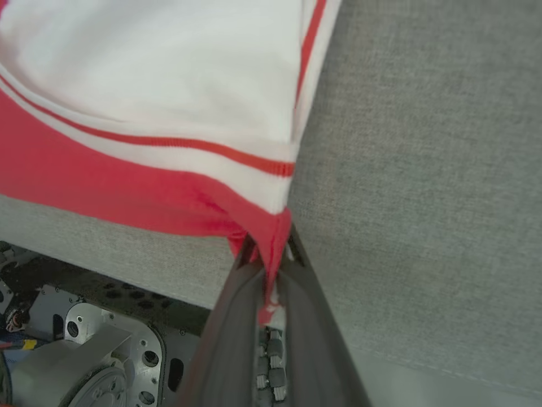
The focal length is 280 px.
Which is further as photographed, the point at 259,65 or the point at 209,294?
the point at 209,294

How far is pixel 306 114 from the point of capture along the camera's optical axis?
3.92 inches

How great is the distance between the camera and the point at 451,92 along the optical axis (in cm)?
9.7

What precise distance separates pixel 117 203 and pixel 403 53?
0.418 feet

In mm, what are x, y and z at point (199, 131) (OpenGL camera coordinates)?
(-28, 28, -108)

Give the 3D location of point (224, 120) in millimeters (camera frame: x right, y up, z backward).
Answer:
(-18, 31, -105)

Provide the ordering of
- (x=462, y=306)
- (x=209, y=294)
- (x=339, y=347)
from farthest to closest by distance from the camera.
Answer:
(x=209, y=294), (x=462, y=306), (x=339, y=347)

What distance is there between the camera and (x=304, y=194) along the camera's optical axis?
0.371 ft

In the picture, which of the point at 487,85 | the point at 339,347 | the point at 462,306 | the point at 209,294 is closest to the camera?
the point at 339,347

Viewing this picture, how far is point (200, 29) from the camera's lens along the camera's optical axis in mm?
101

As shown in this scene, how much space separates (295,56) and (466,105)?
61 millimetres

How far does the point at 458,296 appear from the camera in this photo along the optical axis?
0.115 metres

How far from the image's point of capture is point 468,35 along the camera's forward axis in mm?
93

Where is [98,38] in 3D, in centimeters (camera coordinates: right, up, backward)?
(-7.0, 6.7, -10.7)

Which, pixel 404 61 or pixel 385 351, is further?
pixel 385 351

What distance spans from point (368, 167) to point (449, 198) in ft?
0.103

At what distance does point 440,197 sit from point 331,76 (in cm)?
6.0

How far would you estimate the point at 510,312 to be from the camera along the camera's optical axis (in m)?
0.113

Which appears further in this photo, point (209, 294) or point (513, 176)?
point (209, 294)

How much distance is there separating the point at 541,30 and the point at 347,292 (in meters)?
0.115

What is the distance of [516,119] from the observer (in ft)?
0.315

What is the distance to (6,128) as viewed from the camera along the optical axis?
12.4cm

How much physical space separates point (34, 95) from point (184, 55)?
74 millimetres
